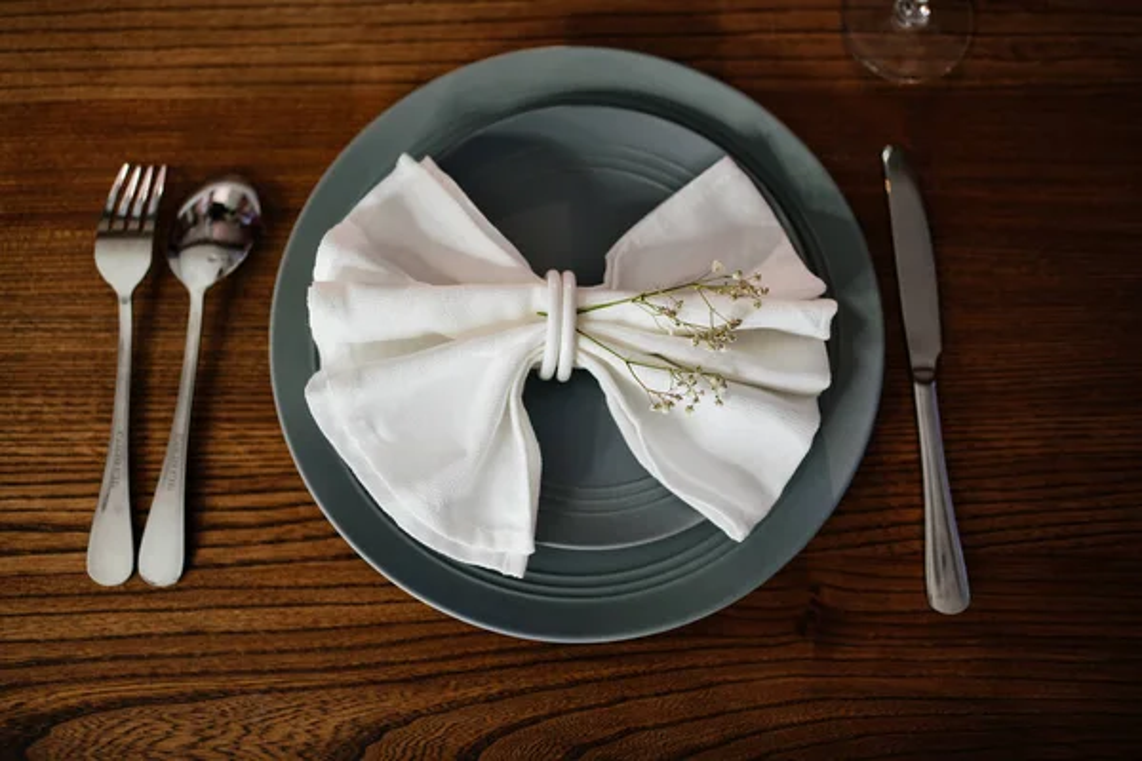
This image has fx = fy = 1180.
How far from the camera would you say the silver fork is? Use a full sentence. The z-distance from the camera to the silver fork is 57.3 centimeters.
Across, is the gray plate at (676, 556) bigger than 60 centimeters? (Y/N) N.
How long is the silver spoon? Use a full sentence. The longest visible dimension of the silver spoon is 20.0 centimeters.
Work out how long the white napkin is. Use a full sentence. End to end, the white napkin spans about 21.9 centimeters.
